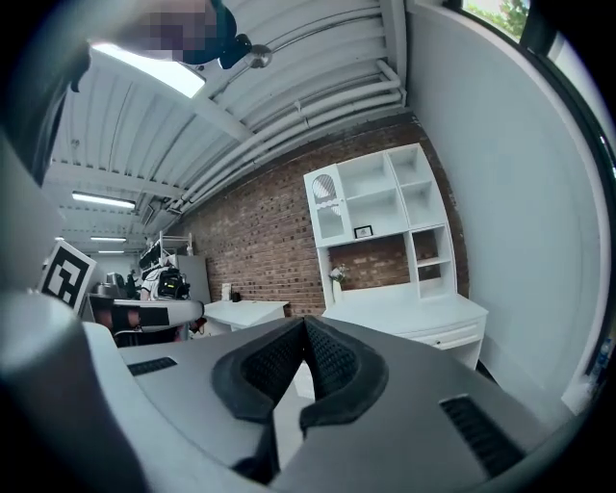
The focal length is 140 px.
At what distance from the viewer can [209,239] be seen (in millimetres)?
2250

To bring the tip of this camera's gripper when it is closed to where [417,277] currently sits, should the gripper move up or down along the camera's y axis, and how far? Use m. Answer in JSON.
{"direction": "down", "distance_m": 0.192}

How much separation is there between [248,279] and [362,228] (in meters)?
1.537

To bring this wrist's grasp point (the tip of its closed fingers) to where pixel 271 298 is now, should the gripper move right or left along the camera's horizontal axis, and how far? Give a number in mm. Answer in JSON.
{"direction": "left", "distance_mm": 418}

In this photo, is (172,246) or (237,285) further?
(172,246)

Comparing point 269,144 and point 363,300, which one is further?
point 269,144

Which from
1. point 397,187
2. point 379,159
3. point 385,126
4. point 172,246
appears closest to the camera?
point 397,187

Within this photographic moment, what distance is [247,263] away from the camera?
185.3cm

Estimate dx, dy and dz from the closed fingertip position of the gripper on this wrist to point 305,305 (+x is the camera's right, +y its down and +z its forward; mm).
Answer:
(-6, 634, 1398)

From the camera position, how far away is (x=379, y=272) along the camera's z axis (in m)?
1.232

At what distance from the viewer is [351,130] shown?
1369 mm

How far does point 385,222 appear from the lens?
116.8cm

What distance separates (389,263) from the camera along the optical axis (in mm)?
1202

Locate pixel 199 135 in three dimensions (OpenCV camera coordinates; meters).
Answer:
(-1.398, -1.406, 1.372)

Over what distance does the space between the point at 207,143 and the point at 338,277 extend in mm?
2386

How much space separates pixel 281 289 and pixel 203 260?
1.575 m

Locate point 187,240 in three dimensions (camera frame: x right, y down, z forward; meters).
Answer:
(-2.291, -0.049, 2.318)

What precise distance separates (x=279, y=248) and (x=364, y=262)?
36.89 inches

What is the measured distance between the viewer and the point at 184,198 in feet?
6.607

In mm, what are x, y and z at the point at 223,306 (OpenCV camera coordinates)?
(-1037, 800, 1583)

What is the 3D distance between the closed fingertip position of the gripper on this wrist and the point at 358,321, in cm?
89.8

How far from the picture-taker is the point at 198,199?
2.155 m

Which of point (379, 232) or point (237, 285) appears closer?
point (379, 232)

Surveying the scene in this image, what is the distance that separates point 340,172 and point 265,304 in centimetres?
157.9

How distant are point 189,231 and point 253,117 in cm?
257.5

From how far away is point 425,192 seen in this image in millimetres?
953

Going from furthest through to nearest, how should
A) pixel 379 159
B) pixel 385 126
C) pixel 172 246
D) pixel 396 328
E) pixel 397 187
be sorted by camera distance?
pixel 172 246 → pixel 385 126 → pixel 379 159 → pixel 397 187 → pixel 396 328
